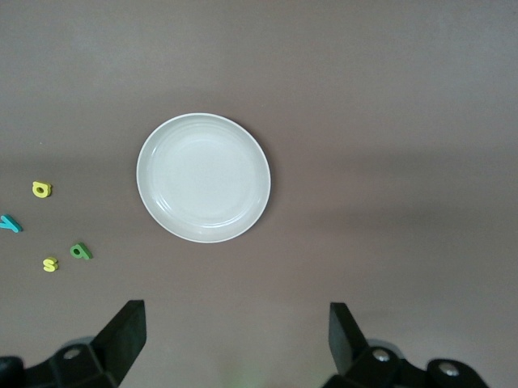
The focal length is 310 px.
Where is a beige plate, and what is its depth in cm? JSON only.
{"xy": [203, 178], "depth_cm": 48.0}
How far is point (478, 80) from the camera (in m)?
0.424
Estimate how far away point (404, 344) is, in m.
0.567
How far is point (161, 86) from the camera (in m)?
0.445
